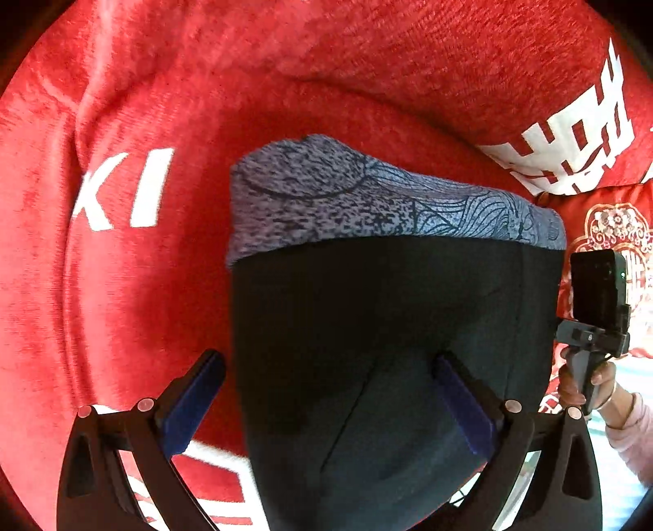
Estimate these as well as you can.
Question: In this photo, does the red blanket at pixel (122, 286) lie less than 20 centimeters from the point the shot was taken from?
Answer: Yes

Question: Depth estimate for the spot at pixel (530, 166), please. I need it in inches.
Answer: Roughly 8.9 inches from the viewpoint.

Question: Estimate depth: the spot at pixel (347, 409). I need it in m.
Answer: Its depth is about 0.097 meters.

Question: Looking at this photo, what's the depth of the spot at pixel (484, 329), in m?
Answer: About 0.120 meters from the camera.

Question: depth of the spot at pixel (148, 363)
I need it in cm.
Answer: Estimated at 10.6 centimeters.

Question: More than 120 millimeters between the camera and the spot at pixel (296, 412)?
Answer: No

